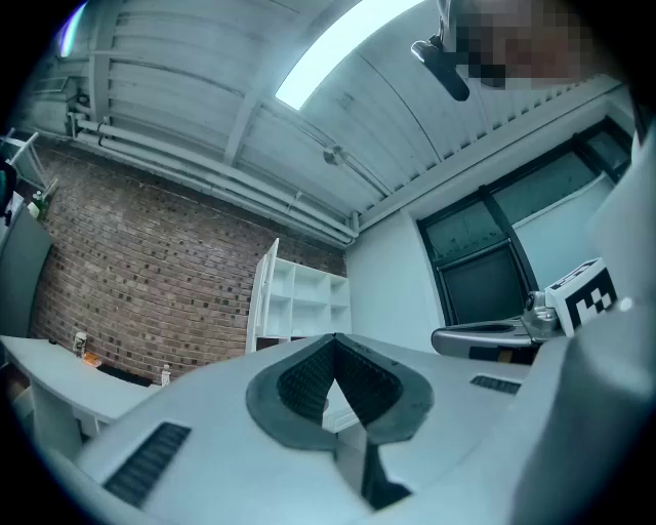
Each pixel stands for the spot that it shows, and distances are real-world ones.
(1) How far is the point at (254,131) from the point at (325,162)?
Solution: approx. 0.76 m
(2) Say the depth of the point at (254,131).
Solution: approx. 1.10 m
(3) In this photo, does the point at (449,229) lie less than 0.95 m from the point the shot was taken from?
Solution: no
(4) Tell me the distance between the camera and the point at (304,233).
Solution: approx. 1.99 m
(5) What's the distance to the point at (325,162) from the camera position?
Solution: approx. 1.46 m
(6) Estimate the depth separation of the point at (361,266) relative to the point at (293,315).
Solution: approx. 0.64 m
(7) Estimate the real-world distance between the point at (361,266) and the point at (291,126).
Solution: approx. 1.76 m
